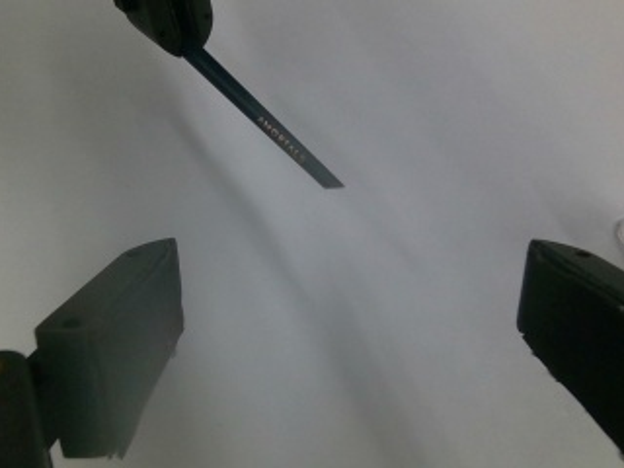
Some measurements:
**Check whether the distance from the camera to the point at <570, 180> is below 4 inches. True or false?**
False.

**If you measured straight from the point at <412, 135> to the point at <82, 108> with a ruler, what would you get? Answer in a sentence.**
That's roughly 6.6 inches.

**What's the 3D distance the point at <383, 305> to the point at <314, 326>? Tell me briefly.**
Around 1.2 inches, point to point.

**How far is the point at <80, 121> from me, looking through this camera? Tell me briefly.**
Estimated at 8.2 inches.

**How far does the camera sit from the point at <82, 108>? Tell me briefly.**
8.4 inches from the camera.

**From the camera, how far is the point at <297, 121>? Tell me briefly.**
About 8.6 inches from the camera.

